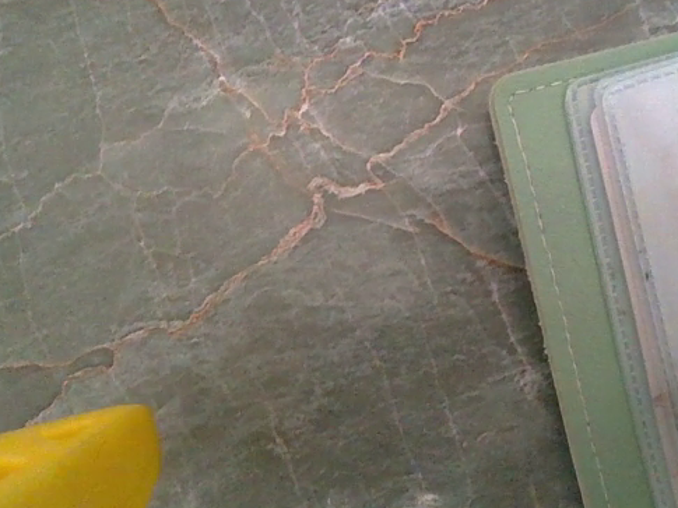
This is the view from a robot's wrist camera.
> what's the in-plane offset to the card holder near [551, 299] from the tool tip's line
A: right by 1 inch, up by 1 inch
B: left by 1 inch, up by 1 inch
A
